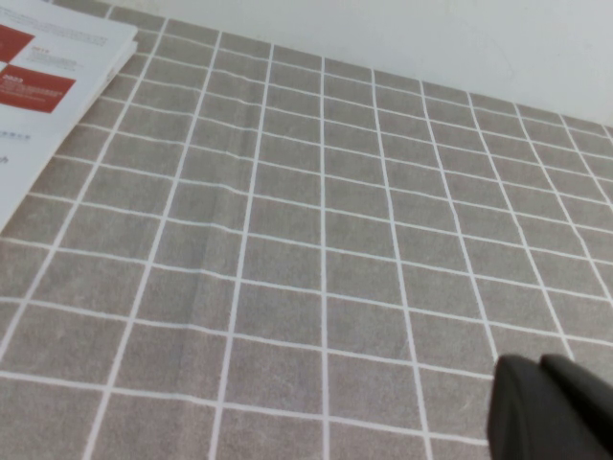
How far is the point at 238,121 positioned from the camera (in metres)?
0.435

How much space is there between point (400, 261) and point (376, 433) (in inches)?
4.89

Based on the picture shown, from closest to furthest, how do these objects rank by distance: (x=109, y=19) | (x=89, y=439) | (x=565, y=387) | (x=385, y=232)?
(x=565, y=387)
(x=89, y=439)
(x=385, y=232)
(x=109, y=19)

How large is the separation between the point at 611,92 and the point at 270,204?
1.310 ft

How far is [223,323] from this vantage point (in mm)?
294

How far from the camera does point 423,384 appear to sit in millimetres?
298

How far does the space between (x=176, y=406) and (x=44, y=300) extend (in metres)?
0.084

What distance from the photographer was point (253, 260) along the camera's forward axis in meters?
0.333

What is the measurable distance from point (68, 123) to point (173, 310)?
15.8 cm

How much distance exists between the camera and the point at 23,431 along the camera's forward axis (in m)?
0.232

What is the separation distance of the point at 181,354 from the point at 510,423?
0.655 feet

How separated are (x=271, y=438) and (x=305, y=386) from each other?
3.2 cm

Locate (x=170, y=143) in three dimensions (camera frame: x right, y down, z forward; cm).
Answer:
(-9.0, -6.7, 39.4)

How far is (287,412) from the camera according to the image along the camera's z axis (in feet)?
0.876

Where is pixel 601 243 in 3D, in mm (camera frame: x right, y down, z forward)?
(221, 1, 436)

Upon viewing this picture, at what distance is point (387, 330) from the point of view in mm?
319

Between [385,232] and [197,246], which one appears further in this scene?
[385,232]

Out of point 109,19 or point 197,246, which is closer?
point 197,246

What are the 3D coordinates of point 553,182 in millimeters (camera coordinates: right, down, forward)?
(206, -50, 485)

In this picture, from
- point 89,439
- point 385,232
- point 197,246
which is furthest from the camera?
point 385,232

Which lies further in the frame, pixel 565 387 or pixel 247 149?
pixel 247 149

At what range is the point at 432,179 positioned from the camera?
44.3 centimetres

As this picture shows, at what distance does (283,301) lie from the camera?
315mm
